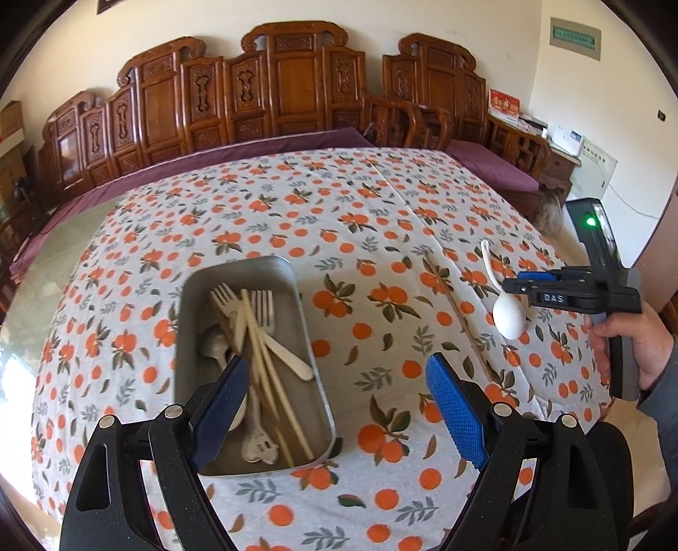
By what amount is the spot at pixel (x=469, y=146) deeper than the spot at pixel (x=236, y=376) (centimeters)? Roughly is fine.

104cm more distance.

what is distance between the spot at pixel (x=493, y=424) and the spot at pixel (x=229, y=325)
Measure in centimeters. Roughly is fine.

About 26cm apart.

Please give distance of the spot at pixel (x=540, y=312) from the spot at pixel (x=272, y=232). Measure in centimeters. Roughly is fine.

Somewhere around 43cm.

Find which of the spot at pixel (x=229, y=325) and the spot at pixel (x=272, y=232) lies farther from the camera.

Farther: the spot at pixel (x=272, y=232)

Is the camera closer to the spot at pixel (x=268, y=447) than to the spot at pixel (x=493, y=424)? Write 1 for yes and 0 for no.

0

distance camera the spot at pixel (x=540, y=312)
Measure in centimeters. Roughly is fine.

Maybe 30cm.

